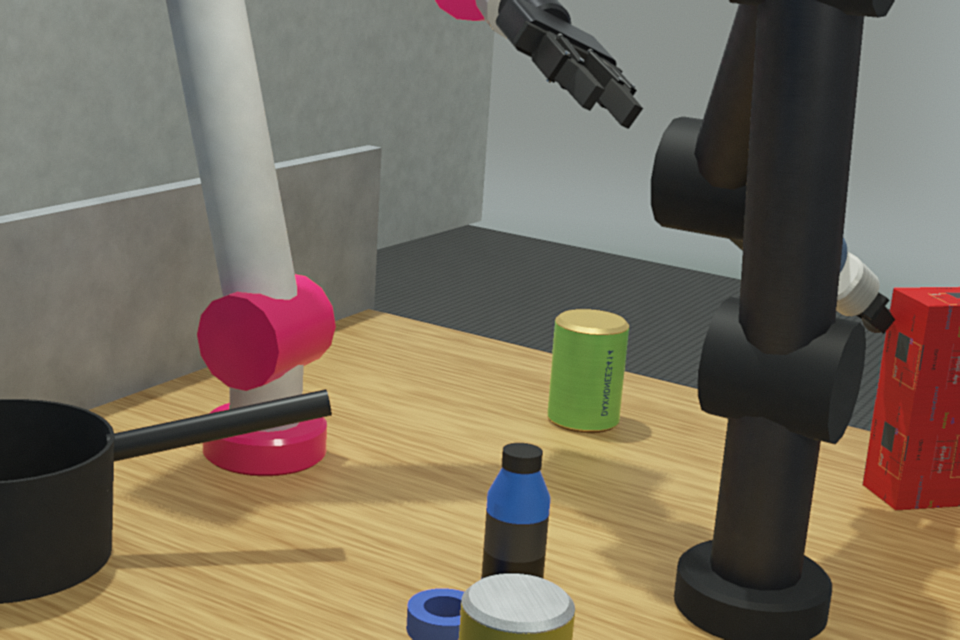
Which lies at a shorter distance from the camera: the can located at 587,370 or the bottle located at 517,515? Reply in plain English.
The bottle, I think.
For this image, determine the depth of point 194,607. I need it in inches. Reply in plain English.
About 40.3 inches.
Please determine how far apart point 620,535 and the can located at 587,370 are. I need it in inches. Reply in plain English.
I'd say 9.5 inches.
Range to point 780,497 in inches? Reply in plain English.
Somewhere near 39.8 inches.
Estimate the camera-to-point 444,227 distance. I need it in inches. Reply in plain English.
244.5 inches.
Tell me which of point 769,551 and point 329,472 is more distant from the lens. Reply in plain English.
Point 329,472 is further.
